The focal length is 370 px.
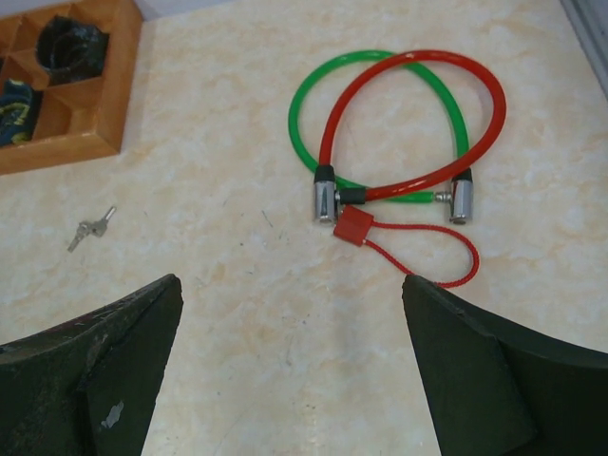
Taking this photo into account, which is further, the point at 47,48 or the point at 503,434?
the point at 47,48

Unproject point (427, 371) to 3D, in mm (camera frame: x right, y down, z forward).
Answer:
(41, 47, 123)

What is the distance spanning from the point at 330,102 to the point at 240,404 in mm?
347

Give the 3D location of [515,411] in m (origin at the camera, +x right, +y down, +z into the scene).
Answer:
(0.043, 0.037, 0.074)

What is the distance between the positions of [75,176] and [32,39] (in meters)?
0.265

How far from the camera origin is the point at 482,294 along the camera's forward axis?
13.35 inches

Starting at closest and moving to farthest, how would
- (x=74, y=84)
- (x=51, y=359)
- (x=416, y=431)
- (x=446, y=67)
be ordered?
(x=51, y=359)
(x=416, y=431)
(x=446, y=67)
(x=74, y=84)

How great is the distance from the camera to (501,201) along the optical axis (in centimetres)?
36.7

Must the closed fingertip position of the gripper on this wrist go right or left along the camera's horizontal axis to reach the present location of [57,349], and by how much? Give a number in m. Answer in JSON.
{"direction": "left", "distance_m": 0.048}

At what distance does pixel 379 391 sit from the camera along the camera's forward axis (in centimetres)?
32.6

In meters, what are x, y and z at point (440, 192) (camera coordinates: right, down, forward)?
(0.136, -0.039, 0.371)

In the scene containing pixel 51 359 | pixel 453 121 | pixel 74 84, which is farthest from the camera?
pixel 74 84

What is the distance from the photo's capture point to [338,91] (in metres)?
0.455

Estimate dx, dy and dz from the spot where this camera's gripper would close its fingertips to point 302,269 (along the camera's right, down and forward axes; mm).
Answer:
(2, 19, 232)

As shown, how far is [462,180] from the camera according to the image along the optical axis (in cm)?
36.2

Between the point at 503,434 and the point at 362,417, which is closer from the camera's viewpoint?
the point at 503,434

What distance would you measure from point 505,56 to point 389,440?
1.410 feet

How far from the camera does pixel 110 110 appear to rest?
0.475m

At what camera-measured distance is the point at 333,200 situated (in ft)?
1.221

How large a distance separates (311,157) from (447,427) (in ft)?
1.127

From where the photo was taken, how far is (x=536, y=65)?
1.369 ft

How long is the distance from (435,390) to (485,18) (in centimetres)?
49.6

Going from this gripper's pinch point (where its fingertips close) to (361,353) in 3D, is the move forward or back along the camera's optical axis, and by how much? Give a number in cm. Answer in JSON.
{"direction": "forward", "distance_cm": 19.1}

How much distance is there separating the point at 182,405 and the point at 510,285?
1.071ft

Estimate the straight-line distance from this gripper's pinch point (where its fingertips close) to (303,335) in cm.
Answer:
22.2

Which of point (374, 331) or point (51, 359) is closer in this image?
point (51, 359)

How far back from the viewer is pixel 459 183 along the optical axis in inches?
14.22
